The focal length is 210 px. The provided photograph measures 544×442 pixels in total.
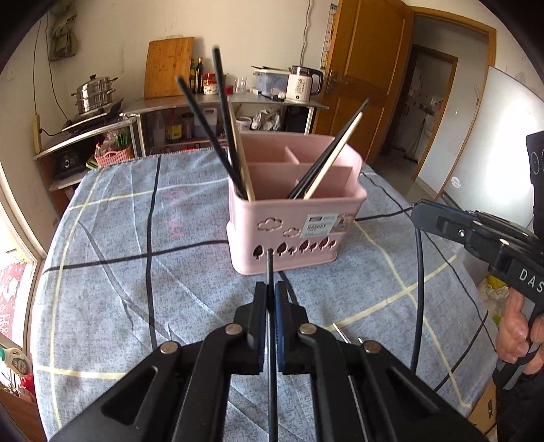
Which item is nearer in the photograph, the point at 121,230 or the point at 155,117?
the point at 121,230

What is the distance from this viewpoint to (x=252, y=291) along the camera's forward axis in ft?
0.763

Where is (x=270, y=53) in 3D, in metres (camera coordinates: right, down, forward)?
(0.008, -1.295, 1.089)

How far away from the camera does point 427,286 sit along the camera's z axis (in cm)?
26.1

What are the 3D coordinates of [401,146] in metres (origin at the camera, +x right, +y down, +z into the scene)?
(2.320, -1.528, 2.899)

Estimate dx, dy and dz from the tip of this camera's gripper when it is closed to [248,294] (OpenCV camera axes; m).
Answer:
(-0.023, 0.033, 0.098)

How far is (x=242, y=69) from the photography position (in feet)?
3.705

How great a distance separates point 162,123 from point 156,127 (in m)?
0.045

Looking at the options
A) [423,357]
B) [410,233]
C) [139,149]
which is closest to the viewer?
[423,357]

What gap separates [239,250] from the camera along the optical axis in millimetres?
235

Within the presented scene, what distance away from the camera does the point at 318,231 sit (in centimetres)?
23.0

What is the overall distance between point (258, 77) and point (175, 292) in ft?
4.620

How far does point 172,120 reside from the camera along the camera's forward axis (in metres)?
1.129

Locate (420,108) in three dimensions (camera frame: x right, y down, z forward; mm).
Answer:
(2672, -2213, 2444)

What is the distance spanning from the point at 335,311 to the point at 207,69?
154.3cm

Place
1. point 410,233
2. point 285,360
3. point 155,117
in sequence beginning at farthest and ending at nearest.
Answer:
1. point 155,117
2. point 410,233
3. point 285,360

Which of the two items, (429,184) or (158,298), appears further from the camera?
(429,184)

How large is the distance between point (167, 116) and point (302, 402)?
149.0 cm

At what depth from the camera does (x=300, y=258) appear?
0.263 metres

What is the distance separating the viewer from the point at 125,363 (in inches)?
5.71

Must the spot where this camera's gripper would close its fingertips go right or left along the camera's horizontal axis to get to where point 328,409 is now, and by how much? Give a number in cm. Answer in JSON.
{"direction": "right", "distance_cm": 1.7}

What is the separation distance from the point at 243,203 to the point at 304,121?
4.249ft

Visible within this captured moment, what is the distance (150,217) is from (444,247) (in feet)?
1.856

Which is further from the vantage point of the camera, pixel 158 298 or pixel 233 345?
pixel 158 298

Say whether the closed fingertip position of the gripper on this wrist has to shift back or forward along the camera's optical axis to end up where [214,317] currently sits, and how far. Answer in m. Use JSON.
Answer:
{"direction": "forward", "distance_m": 0.072}

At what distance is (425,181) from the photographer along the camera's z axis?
2.230 meters

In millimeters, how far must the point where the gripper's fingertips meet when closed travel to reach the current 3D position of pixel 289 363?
67
